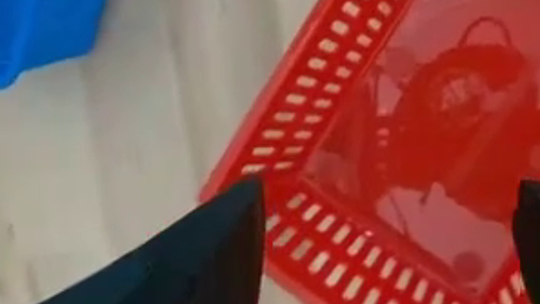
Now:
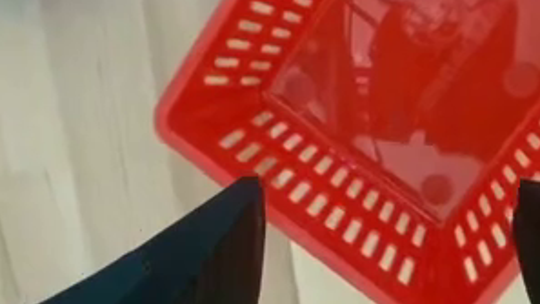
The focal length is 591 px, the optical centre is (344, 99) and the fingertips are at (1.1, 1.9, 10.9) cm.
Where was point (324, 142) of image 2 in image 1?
[356, 223]
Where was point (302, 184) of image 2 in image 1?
[337, 268]
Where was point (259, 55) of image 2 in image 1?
[292, 141]
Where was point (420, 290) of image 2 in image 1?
out of view
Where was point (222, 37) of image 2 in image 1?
[261, 127]
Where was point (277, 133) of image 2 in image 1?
[311, 216]
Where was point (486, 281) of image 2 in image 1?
out of view
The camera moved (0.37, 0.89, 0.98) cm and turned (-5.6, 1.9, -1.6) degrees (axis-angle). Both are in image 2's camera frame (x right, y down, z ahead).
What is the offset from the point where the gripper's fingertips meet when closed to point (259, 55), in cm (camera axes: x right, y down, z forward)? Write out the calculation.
Same point in image 1: (292, 141)
Lens distortion: small
With the camera's turn undone = (292, 141) rotated by (5.6, -1.9, 1.6) degrees = (272, 81)
Disparity in y = 81 - 55 = 26 px
Pixels from centre = 81 - 99 = -18 px
Depth = (focal length * move down - pixels from centre * move ahead) / disparity = (591 * 0.89 - (-18) * 0.98) / 26 = (525.99 - (-17.64)) / 26 = 543.63 / 26 = 20.9 cm
Right of the camera = (x - centre x) * depth / focal length = (259 - 344) * 20.9 / 591 = -3.0 cm
Down from the camera = (y - centre y) * depth / focal length = (55 - 99) * 20.9 / 591 = -1.6 cm
Offset = (right, down, depth) - fingertips = (-3.0, -1.6, 20.9) - (1.1, 1.9, 10.9) = (-4.1, -3.5, 10.0) cm
Would closing now pinch that exact spot? no
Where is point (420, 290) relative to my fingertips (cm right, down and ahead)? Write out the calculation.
Same point in image 1: out of view, so can't triangulate
Depth ≈ 18.4 cm
Right of the camera = (x - centre x) * depth / focal length = (420 - 344) * 18.4 / 591 = 2.4 cm
Down from the camera = (y - centre y) * depth / focal length = (290 - 99) * 18.4 / 591 = 5.9 cm
Offset = (right, down, depth) - fingertips = (2.4, 5.9, 18.4) - (1.1, 1.9, 10.9) = (1.3, 4.0, 7.5) cm
Would closing now pinch that exact spot? no
